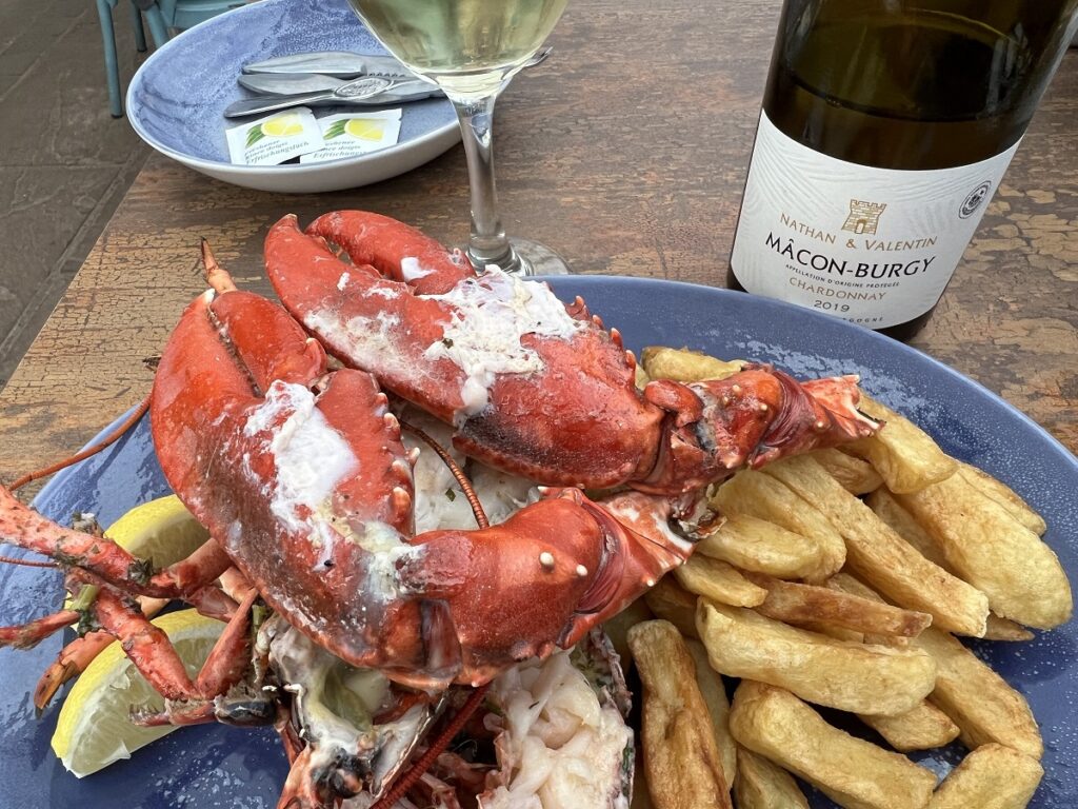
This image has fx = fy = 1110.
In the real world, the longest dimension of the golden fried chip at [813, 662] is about 6.9 centimetres.
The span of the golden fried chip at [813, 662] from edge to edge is 1.9 centimetres.
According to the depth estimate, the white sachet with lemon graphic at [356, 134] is 56.2 centimetres from the camera.
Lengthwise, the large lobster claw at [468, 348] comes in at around 13.3 centimetres.
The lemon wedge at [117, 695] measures 3.1 centimetres across.
